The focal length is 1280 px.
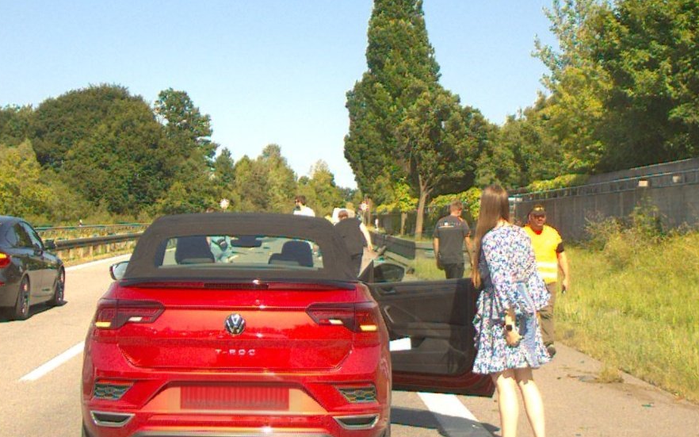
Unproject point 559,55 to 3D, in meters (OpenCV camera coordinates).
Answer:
(7.23, -5.35, 44.47)

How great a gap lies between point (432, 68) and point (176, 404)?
59.7m

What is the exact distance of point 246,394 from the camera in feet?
22.8

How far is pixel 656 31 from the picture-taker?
3031cm

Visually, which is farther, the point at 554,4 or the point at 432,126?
the point at 432,126

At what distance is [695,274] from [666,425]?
1324 centimetres

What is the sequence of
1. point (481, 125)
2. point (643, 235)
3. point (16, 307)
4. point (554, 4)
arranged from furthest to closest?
point (481, 125) → point (554, 4) → point (643, 235) → point (16, 307)

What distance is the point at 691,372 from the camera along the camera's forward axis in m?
12.4

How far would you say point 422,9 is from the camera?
216 feet

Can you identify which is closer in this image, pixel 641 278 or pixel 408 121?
pixel 641 278

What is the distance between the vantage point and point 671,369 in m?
12.8

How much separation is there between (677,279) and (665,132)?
9.46 metres

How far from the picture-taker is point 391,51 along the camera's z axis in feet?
210

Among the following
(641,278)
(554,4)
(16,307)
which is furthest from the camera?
(554,4)

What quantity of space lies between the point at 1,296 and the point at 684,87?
1866 centimetres

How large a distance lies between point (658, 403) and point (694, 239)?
13.6m

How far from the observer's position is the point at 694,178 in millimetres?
27199

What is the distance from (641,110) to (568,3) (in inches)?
515

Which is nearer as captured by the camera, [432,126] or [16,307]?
[16,307]

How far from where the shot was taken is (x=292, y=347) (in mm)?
6837

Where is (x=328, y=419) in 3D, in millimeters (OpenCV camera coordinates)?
(-115, 1016, 6806)

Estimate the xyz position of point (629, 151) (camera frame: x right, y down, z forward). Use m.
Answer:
(7.27, -1.68, 33.58)

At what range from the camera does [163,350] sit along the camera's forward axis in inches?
267
